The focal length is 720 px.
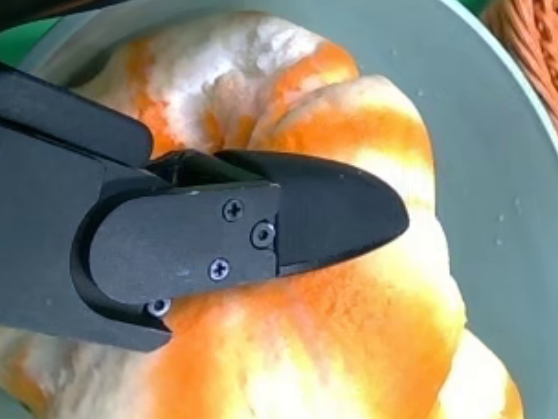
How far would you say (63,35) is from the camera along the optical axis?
151 mm

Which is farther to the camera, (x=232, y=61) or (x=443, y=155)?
(x=443, y=155)

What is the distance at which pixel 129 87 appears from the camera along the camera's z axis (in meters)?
0.15

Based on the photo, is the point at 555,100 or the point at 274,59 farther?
the point at 555,100

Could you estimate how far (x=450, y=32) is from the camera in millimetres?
220

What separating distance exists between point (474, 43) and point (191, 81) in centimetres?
10.5

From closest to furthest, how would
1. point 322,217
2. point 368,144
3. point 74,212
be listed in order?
1. point 74,212
2. point 322,217
3. point 368,144

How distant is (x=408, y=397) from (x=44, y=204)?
8.4cm

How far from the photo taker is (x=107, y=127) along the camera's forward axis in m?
0.11

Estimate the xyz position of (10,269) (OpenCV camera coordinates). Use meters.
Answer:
(-0.036, 0.008, 0.096)

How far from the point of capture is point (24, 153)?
9.4 centimetres

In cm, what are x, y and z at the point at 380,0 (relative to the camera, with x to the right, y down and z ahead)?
(3.1, -6.3, 21.2)

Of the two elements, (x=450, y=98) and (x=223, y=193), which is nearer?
(x=223, y=193)

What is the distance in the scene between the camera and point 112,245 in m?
0.10

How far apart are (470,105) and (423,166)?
0.09m

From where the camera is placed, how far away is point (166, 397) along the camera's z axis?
0.449 feet

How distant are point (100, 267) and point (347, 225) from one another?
0.04 meters

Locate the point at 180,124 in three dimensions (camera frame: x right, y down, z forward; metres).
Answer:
(-0.021, -0.019, 0.156)

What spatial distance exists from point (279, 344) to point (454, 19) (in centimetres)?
12.5

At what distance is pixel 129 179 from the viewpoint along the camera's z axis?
0.10 m

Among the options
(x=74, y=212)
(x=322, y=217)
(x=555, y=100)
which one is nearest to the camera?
(x=74, y=212)

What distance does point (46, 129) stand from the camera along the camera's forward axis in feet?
0.34

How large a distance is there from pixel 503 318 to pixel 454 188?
4.9 centimetres
